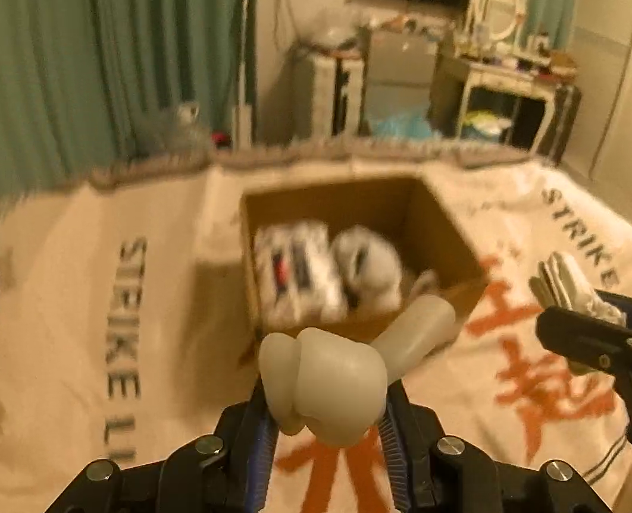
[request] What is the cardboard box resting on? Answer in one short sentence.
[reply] The cardboard box is on a cream-coloured cloth with printed lettering.
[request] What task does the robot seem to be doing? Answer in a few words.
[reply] Putting items into a box
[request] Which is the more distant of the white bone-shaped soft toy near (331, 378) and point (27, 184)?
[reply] point (27, 184)
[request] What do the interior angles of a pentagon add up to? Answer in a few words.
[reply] 540 degrees
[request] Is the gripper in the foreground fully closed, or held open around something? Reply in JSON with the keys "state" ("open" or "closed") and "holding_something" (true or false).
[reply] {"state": "open", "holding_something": true}
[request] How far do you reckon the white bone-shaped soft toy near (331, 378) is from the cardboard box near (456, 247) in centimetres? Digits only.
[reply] 31.4
